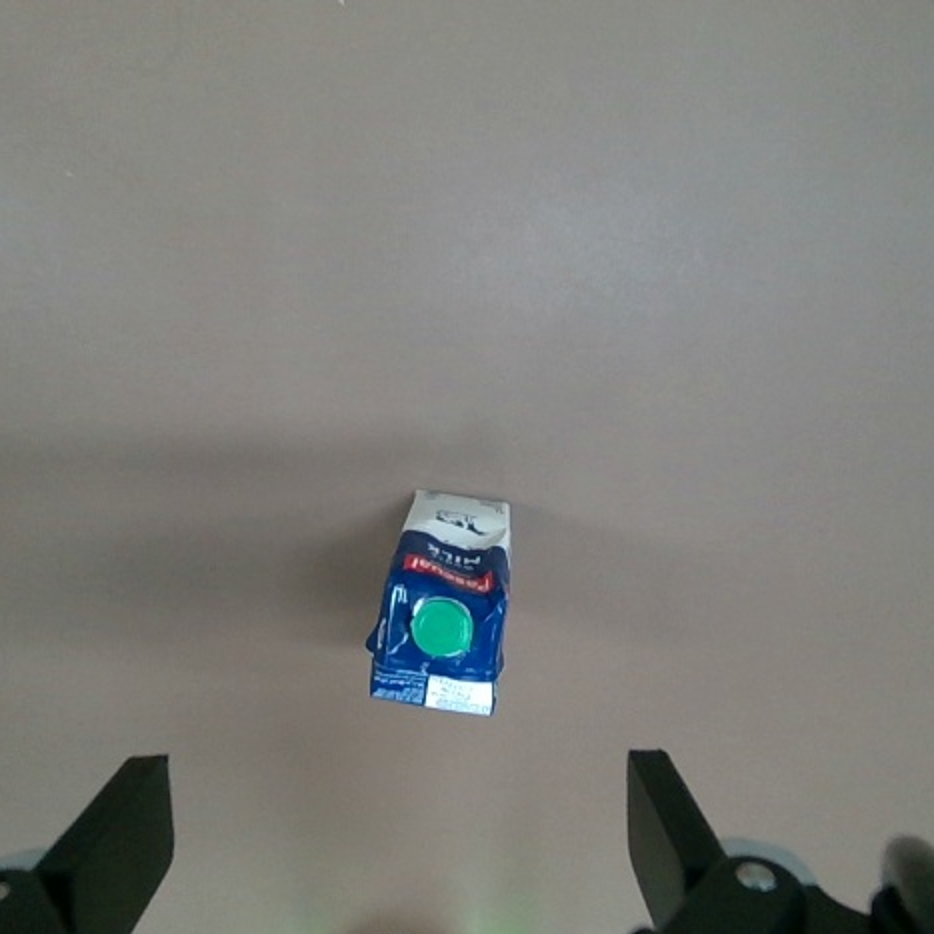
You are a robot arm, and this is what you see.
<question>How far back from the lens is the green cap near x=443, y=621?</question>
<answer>It's roughly 426 mm from the lens.</answer>
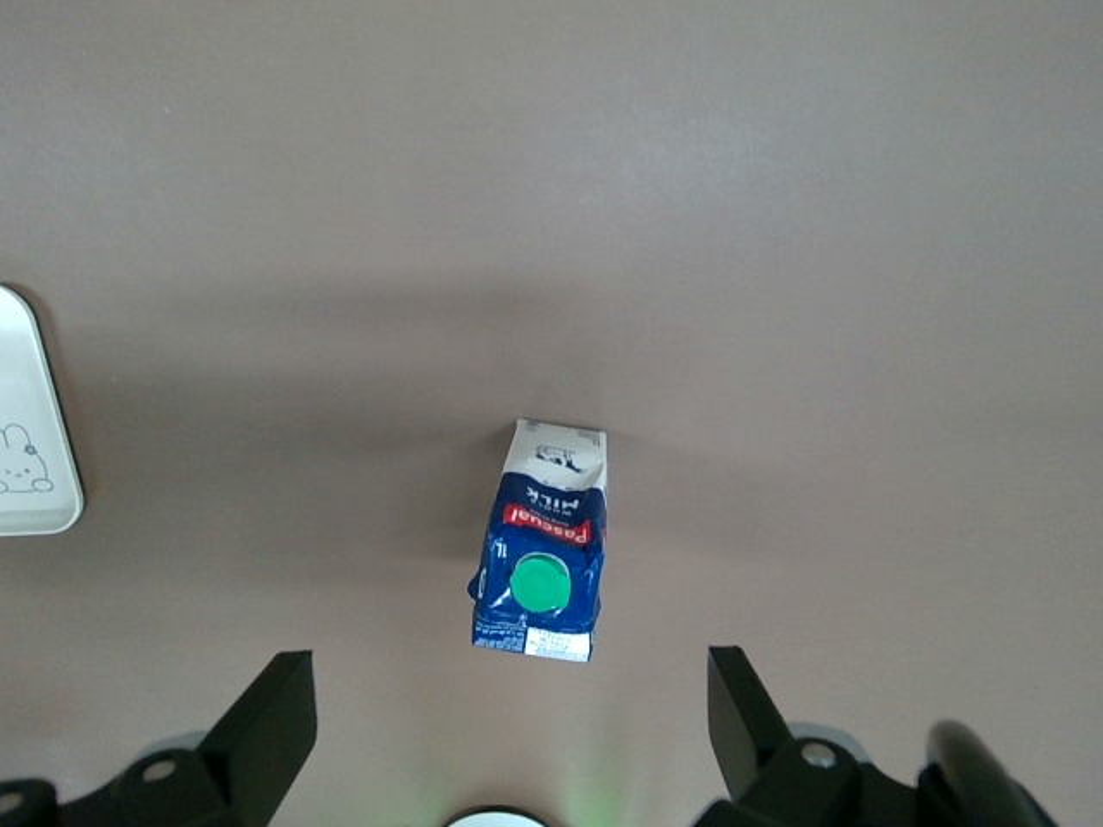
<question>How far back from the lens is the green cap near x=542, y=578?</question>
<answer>It's roughly 375 mm from the lens.</answer>
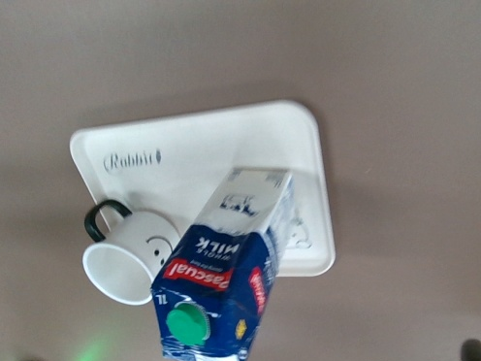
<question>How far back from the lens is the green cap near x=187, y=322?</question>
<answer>It's roughly 279 mm from the lens.</answer>
